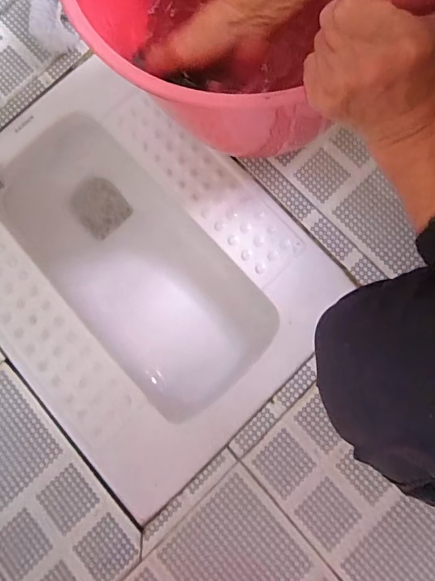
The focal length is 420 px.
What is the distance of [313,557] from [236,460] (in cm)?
13.6

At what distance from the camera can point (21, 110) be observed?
59.2cm

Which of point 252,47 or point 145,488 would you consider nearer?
point 252,47

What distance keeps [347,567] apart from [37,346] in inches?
18.29

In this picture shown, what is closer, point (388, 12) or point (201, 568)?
point (388, 12)

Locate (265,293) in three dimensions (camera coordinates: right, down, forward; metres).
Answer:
(0.067, -0.011, 0.589)

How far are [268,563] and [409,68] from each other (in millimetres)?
568

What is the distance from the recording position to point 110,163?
73.7 centimetres

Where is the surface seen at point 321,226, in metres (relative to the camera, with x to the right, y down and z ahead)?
(0.146, -0.102, 0.570)

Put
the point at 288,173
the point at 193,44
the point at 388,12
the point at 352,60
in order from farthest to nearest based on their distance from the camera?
the point at 288,173, the point at 193,44, the point at 352,60, the point at 388,12

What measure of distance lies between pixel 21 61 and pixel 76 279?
349 mm

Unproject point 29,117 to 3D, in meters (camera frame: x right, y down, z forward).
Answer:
(-0.286, -0.274, 0.597)

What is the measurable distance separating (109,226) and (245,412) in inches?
14.97

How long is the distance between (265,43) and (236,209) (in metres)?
0.279

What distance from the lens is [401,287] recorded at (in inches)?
12.91

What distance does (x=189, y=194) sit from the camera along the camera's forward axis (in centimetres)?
59.0

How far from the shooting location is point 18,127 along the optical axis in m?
0.600

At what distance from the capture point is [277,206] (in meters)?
0.579

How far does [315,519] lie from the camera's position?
22.73 inches

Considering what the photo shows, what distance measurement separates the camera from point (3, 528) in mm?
595

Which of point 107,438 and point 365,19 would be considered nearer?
point 365,19

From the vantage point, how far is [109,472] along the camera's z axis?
0.595m

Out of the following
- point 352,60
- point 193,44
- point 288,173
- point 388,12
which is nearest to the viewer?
point 388,12
